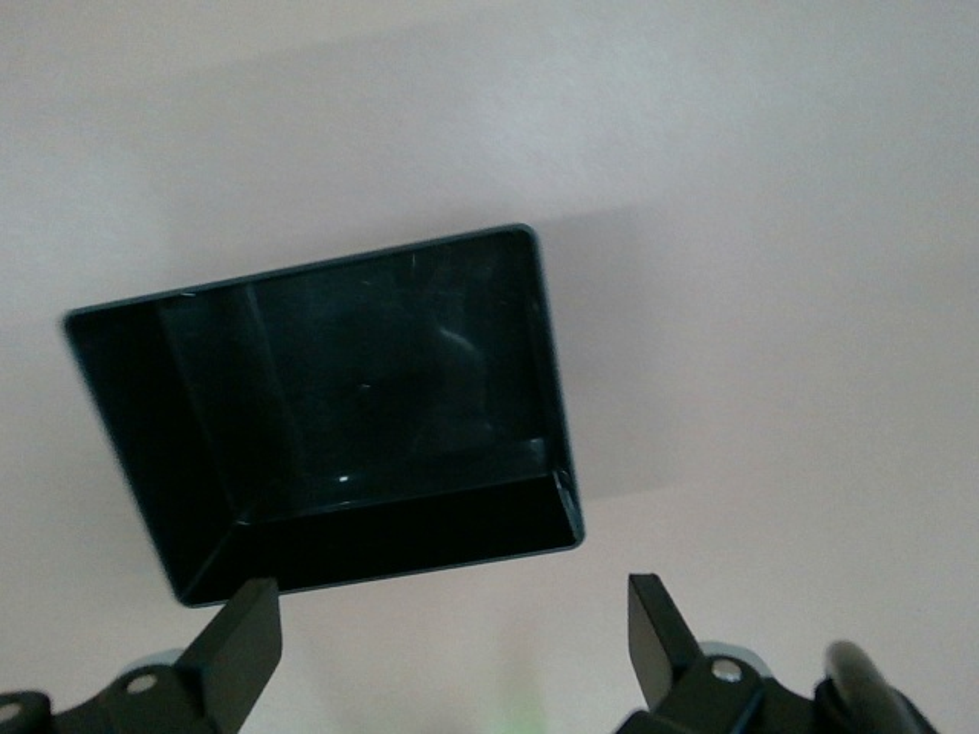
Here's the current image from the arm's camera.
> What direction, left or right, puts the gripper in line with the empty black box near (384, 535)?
Left.
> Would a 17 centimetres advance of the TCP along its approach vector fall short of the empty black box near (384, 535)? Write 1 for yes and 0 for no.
1
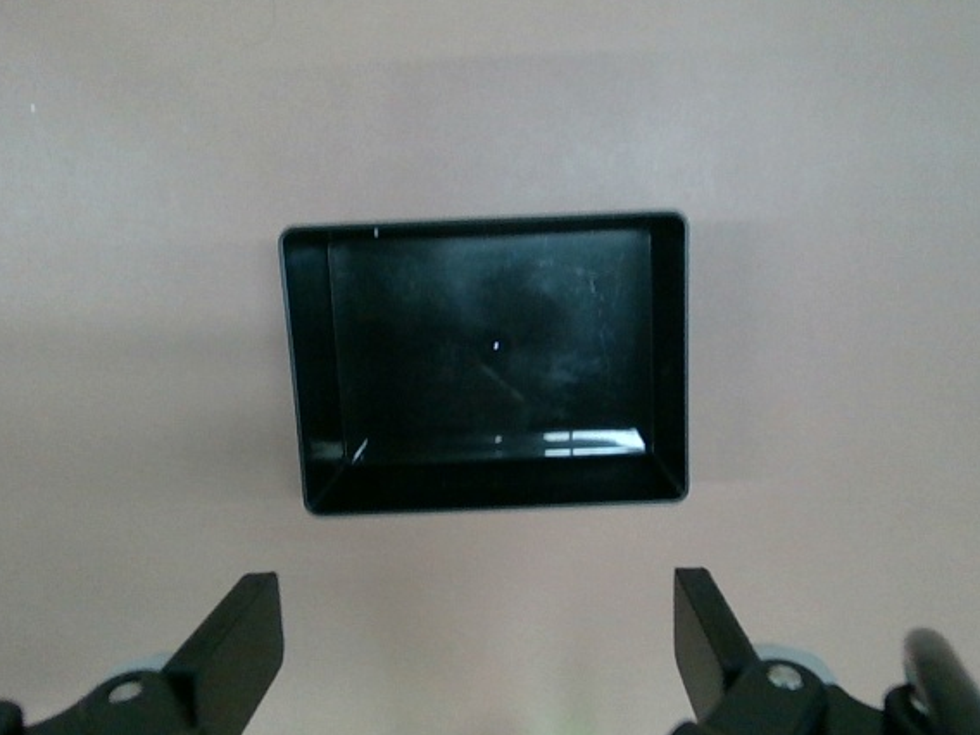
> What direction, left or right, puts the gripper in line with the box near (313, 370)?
Left.
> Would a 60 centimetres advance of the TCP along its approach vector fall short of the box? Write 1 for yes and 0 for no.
0
